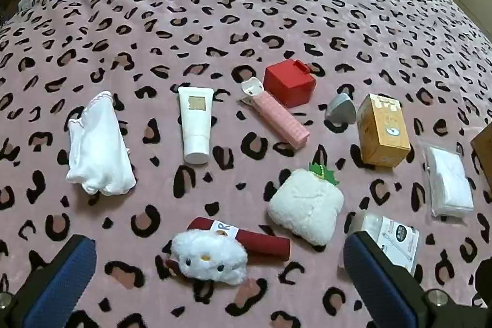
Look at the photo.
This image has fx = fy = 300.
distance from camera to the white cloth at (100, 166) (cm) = 27
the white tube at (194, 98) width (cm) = 3
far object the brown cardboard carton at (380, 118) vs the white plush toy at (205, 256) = brown cardboard carton
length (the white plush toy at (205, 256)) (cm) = 7
